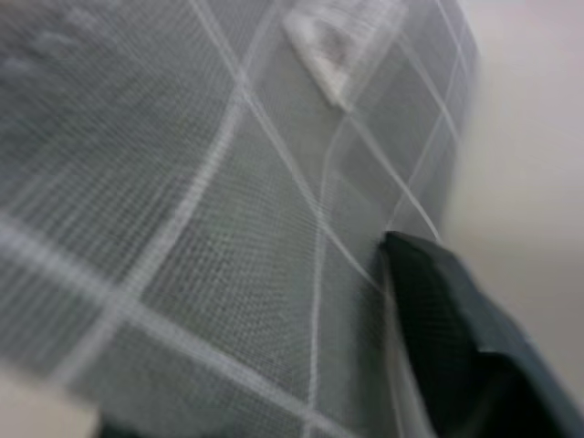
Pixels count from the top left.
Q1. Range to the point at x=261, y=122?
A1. About 3.0 inches from the camera.

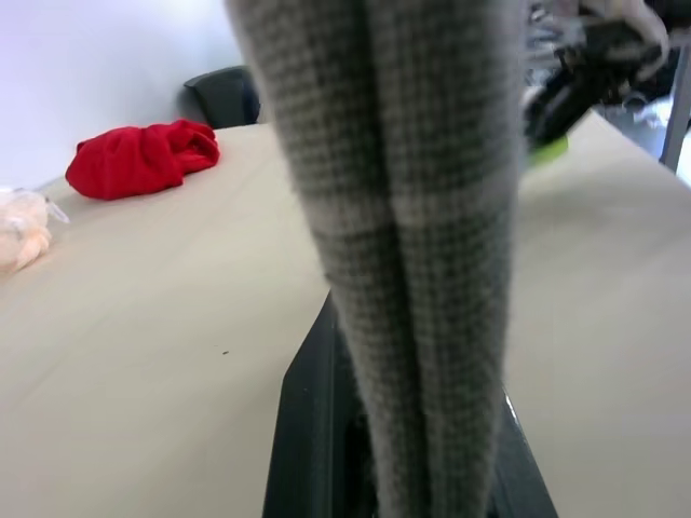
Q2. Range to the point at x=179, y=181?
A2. About 20.0 inches from the camera.

